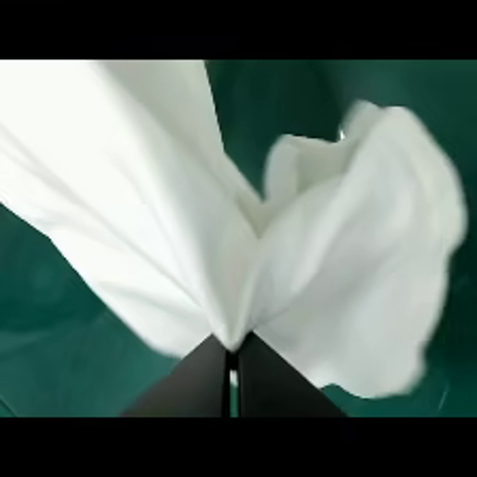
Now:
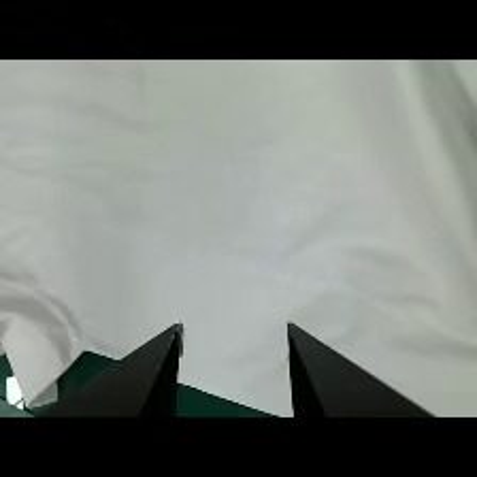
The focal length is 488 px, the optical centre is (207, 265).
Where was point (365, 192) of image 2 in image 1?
out of view
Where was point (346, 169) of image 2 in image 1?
out of view
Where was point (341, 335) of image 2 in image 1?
out of view
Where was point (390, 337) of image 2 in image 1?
out of view
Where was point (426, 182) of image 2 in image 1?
out of view
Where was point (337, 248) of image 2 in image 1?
out of view
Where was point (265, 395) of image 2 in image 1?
out of view
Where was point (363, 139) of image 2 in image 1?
out of view
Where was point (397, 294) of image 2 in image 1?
out of view
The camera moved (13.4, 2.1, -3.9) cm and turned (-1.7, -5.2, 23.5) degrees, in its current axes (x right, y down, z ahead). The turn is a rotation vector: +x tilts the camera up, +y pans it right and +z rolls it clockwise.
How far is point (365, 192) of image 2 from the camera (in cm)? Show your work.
Same point in image 1: out of view, so can't triangulate
Depth by eye: about 33.1 cm
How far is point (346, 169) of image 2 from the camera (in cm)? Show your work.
Same point in image 1: out of view, so can't triangulate
Depth by eye: about 33.5 cm
